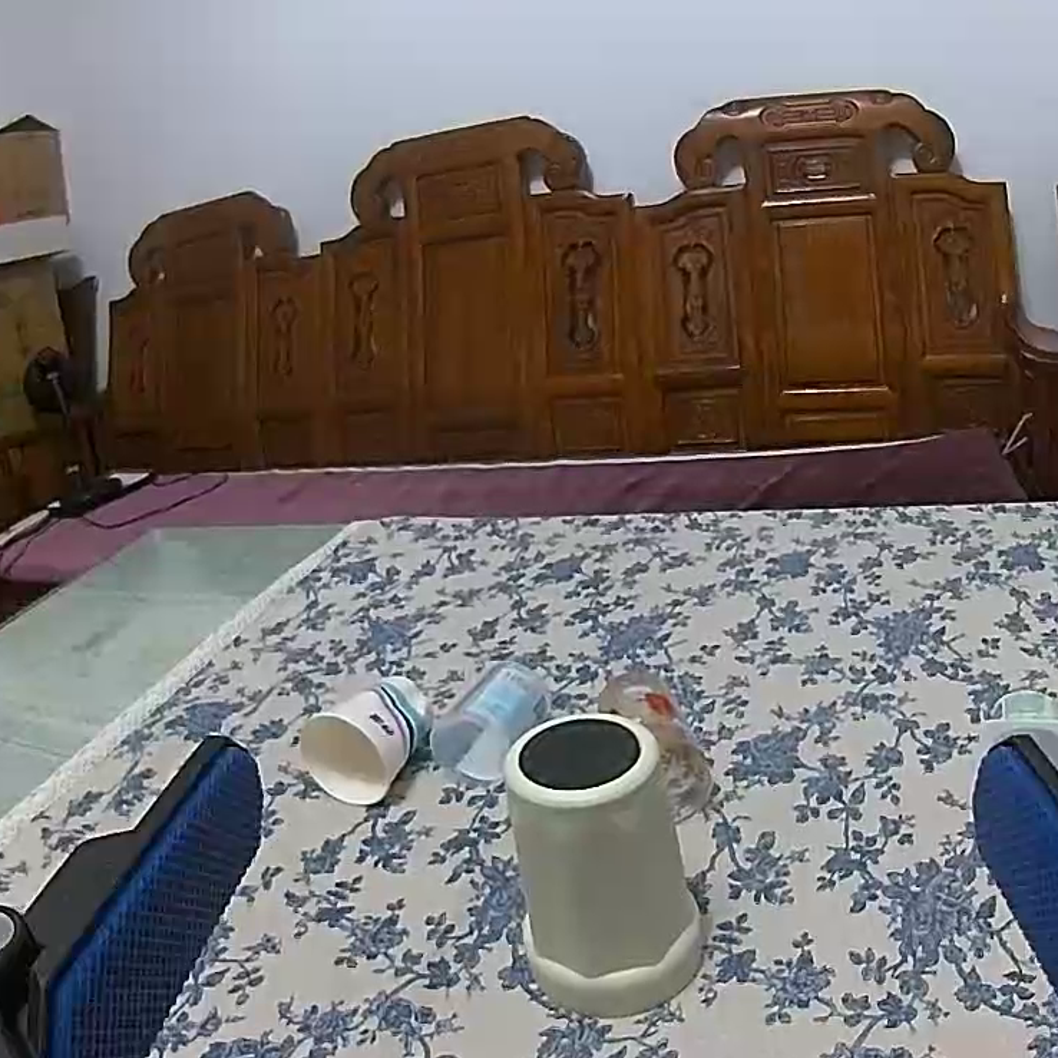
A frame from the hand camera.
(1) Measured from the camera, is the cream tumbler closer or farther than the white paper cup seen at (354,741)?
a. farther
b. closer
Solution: b.
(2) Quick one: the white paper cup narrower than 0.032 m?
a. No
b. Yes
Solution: a.
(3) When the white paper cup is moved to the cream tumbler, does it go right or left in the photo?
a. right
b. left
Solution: a.
